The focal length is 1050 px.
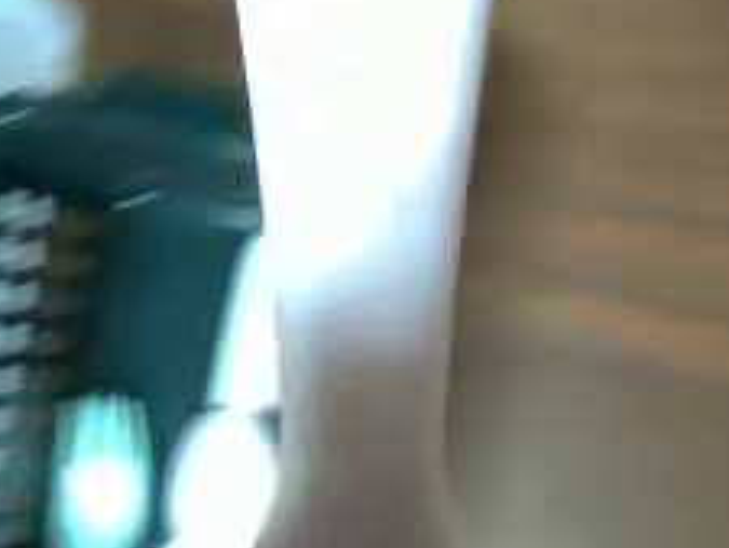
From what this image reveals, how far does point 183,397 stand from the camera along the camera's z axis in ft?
1.11

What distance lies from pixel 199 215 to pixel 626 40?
0.15m

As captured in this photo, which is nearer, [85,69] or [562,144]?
[562,144]

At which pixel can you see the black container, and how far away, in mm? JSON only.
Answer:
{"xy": [56, 432], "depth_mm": 339}

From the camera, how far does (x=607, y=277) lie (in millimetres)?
331

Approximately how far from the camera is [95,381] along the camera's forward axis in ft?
1.12

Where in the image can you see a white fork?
(348, 205)

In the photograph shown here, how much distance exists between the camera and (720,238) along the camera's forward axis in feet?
1.07

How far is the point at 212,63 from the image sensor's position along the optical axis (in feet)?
1.16

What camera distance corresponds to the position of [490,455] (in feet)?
1.09

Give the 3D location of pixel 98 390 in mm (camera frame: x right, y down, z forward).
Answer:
(-87, 38, 341)

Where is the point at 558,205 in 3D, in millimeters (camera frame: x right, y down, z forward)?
(61, -21, 335)

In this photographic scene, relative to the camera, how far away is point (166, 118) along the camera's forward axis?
27.8cm

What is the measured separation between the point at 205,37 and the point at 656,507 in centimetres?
21.1

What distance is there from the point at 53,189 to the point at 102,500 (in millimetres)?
103

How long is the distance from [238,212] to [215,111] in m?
0.06

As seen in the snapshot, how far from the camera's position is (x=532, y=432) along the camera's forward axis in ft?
1.09

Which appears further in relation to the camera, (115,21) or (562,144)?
(115,21)
